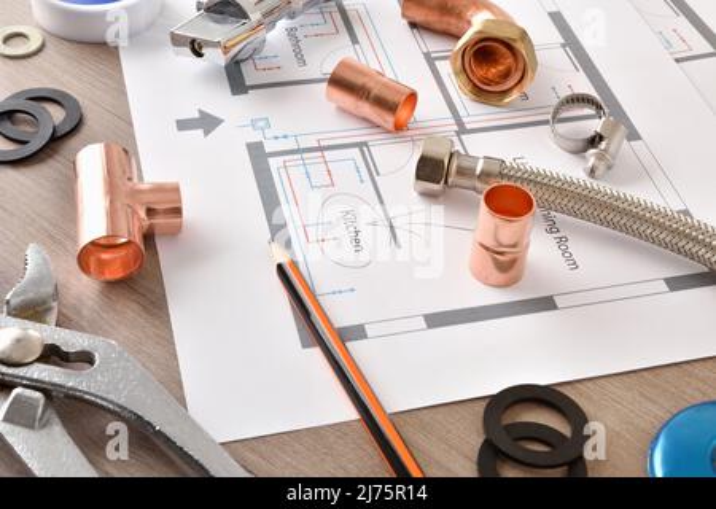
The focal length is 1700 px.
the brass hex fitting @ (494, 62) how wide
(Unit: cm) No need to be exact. It measures about 3 centimeters.
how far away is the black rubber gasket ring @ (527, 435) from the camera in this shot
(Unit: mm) It's 447 millimeters away.
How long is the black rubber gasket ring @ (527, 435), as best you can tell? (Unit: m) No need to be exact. My estimate is 0.03 meters.
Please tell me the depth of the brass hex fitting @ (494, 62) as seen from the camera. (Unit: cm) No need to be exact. Maybe 56 centimeters.
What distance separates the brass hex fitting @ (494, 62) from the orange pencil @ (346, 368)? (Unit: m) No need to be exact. Approximately 0.14 meters.
